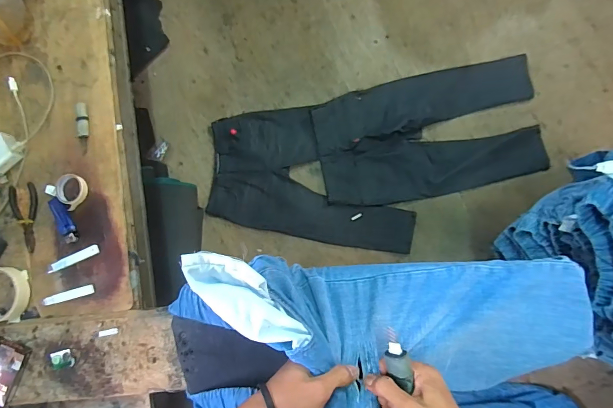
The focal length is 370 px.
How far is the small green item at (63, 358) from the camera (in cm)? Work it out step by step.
Edge pixels: (49, 359), (75, 359)
Actual size ≈ 4.3 cm
Apparent size = 75 - 49 = 26 px
Depth = focal length * actual size / apparent size = 370 * 4.3 / 26 = 61.2 cm
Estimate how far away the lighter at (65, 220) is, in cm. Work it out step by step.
Edge pixels: (55, 197), (71, 243)
Actual size ≈ 8.0 cm
Apparent size = sqrt((71 - 55)^2 + (243 - 197)^2) = 49 px
Depth = focal length * actual size / apparent size = 370 * 8.0 / 49 = 60.4 cm
